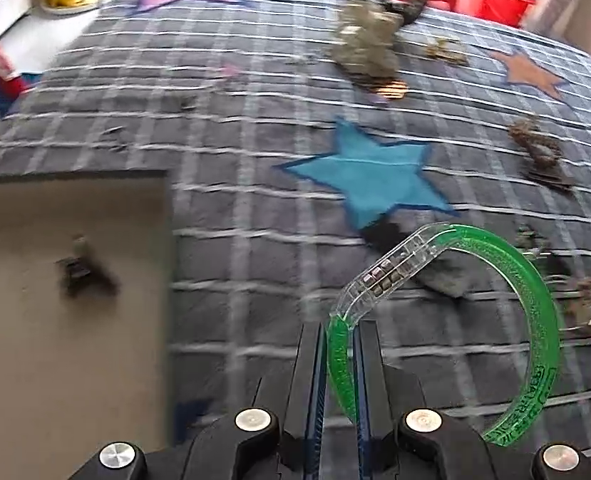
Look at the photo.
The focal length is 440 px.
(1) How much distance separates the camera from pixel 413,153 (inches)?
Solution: 13.7 in or so.
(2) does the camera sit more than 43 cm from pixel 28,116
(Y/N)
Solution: N
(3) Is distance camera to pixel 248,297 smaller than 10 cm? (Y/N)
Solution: N
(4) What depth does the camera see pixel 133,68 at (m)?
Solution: 0.383 m, roughly.
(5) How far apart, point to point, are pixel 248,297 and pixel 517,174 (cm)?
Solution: Close to 25.8 cm.
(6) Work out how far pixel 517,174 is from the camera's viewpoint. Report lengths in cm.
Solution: Estimated at 34.9 cm.
